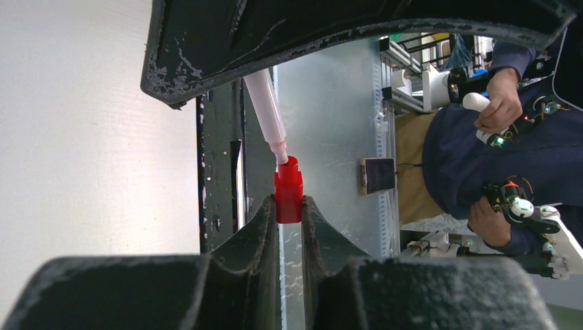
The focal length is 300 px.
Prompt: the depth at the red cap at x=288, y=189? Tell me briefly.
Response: The distance from the camera to the red cap at x=288, y=189 is 13.1 cm.

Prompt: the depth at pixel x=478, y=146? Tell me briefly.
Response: The distance from the camera to pixel x=478, y=146 is 77.2 cm.

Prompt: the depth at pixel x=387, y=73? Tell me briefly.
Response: The distance from the camera to pixel x=387, y=73 is 74.3 cm.

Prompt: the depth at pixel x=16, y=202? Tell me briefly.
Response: The distance from the camera to pixel x=16, y=202 is 21.3 cm.

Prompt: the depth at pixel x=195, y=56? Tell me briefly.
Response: The distance from the camera to pixel x=195, y=56 is 9.3 cm.

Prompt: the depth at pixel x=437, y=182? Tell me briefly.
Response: The distance from the camera to pixel x=437, y=182 is 82.5 cm.

